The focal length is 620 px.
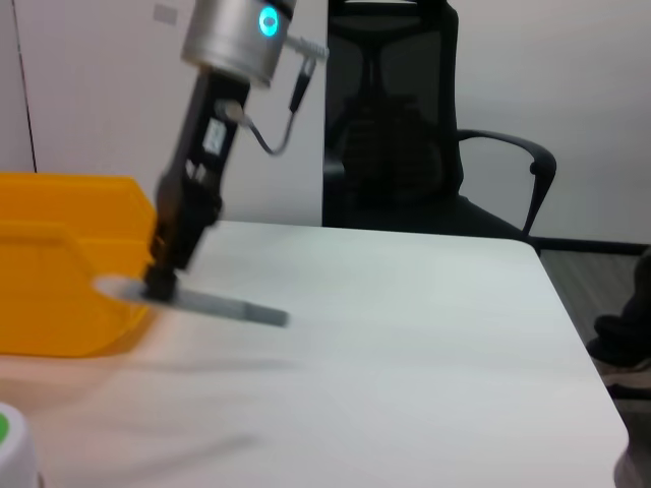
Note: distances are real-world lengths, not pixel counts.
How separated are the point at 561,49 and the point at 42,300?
2.42 meters

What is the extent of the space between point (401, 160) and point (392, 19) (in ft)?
1.30

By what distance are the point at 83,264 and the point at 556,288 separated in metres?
2.34

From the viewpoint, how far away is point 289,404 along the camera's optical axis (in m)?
0.45

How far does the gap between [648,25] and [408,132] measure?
1.25 metres

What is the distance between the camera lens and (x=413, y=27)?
1786 millimetres

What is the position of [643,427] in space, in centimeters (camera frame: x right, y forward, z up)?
(84.2, 162.0, -47.1)

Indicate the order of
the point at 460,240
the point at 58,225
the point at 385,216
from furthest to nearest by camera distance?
the point at 385,216, the point at 460,240, the point at 58,225

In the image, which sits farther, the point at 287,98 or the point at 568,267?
the point at 568,267

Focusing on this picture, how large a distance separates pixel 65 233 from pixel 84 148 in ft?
1.47

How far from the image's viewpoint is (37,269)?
0.47m

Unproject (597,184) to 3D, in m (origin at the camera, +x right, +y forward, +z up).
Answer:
(1.180, 2.643, 0.261)

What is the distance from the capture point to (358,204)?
6.101ft

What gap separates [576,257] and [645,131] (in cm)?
61.0

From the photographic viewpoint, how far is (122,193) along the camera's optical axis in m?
0.57

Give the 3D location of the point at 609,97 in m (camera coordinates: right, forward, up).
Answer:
(1.161, 2.494, 0.596)

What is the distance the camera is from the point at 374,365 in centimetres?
50.3

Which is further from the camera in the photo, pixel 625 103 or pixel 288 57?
pixel 625 103

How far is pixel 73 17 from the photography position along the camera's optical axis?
791 millimetres

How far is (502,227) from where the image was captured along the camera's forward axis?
5.546ft

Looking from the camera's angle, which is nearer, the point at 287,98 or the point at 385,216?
the point at 287,98

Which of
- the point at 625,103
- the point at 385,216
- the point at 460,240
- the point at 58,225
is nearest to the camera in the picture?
the point at 58,225

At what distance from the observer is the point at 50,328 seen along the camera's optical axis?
19.21 inches
